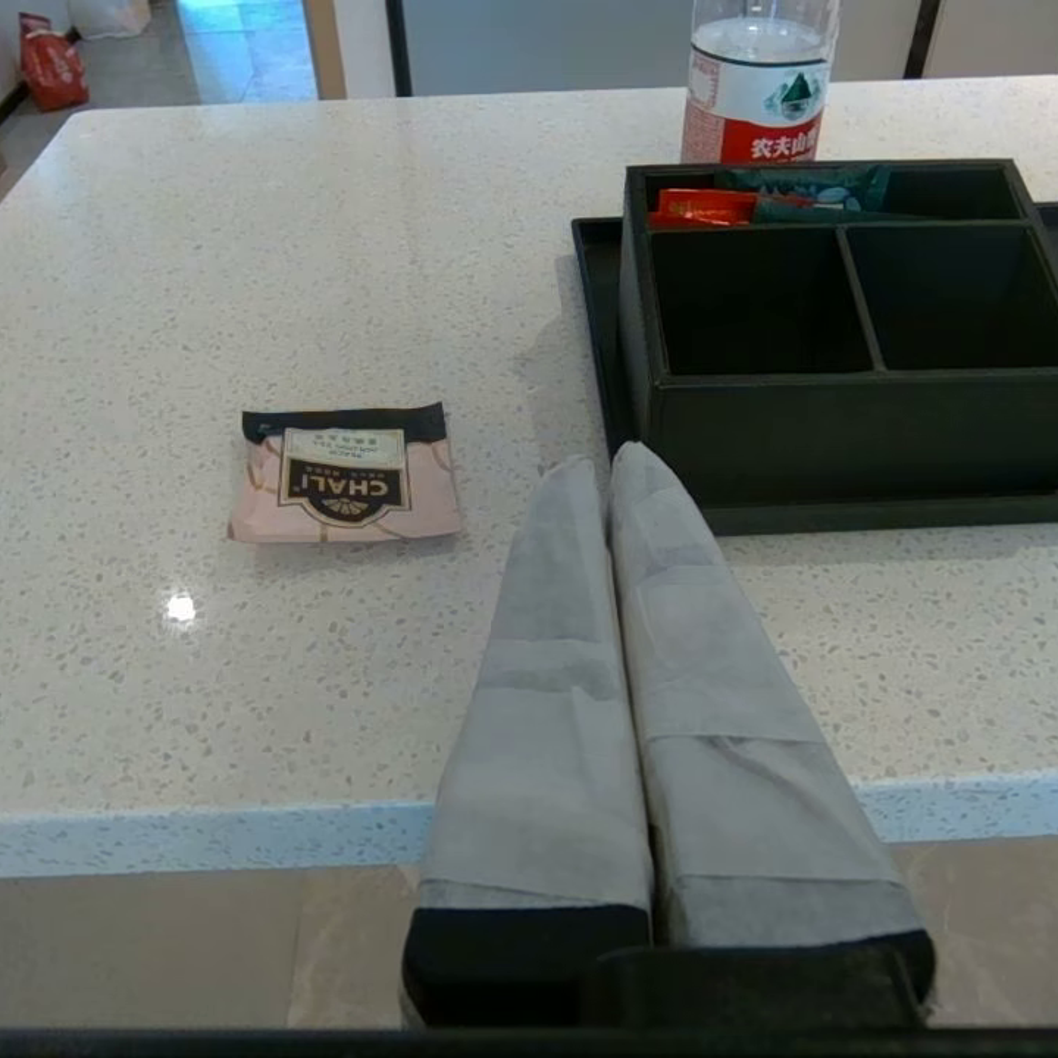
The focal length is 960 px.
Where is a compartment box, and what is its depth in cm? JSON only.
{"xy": [863, 362], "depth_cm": 35.2}
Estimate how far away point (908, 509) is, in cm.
36.6
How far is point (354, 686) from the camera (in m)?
0.331
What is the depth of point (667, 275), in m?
0.395
